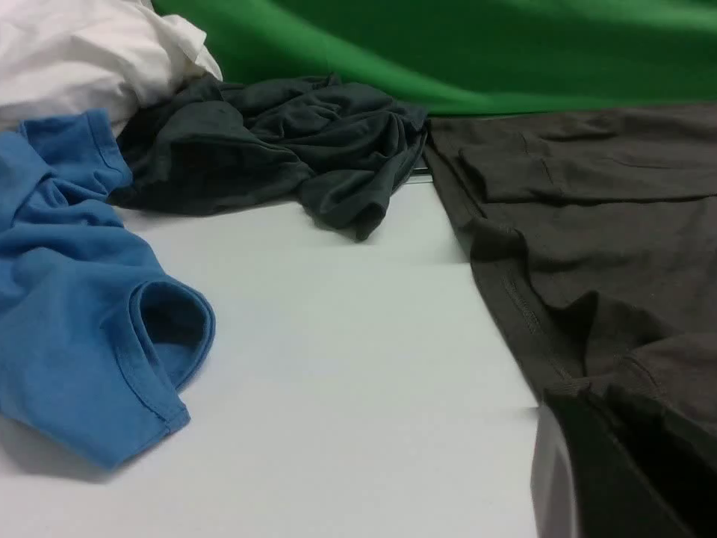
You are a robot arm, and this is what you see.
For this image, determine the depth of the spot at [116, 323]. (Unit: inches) 13.1 in.
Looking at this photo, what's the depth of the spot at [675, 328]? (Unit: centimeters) 37.3 cm.
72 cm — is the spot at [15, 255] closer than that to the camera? Yes.
